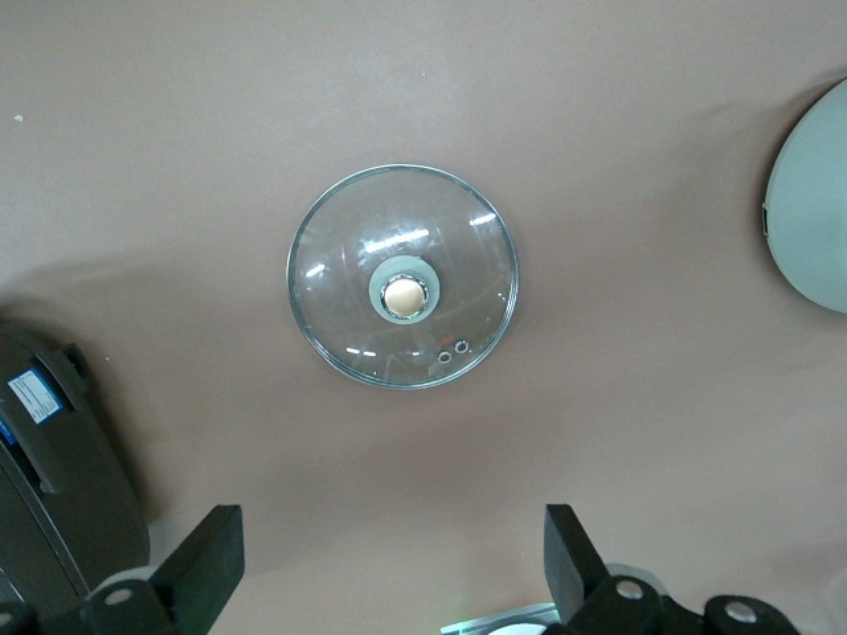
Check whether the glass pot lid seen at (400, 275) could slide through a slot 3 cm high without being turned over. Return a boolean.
false
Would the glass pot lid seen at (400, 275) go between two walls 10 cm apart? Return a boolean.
false
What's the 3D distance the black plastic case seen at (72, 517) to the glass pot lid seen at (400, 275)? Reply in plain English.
I get 37.0 cm.
